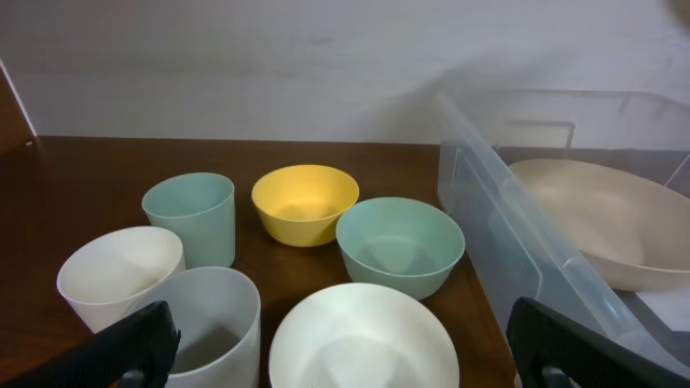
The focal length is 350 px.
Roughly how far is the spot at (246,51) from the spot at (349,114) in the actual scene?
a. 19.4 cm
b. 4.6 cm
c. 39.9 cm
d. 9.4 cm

a. 19.4 cm

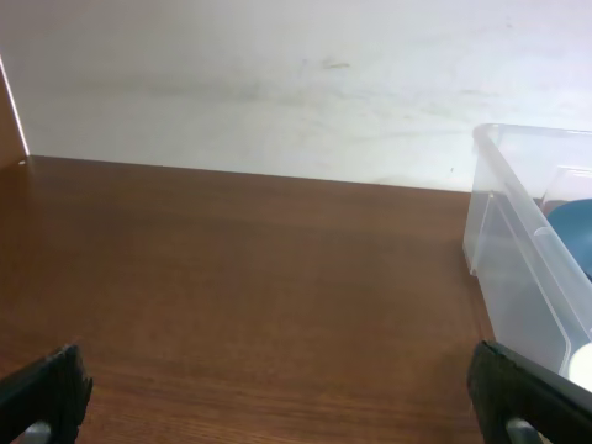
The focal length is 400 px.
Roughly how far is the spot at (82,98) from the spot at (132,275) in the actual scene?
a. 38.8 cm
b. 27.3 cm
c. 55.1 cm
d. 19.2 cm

a. 38.8 cm

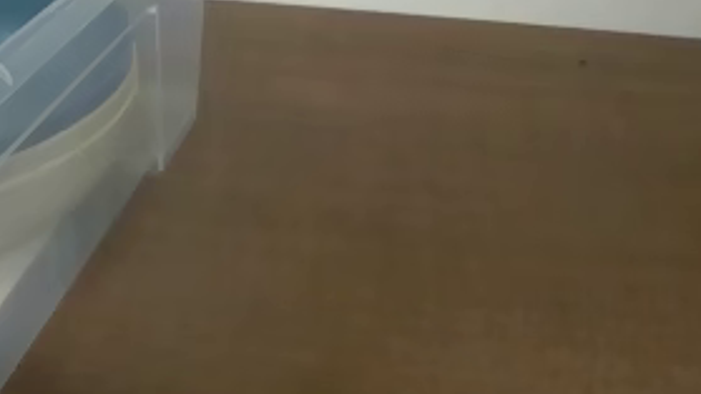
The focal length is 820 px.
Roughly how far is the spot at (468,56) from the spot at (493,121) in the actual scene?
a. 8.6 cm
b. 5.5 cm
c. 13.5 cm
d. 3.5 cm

a. 8.6 cm

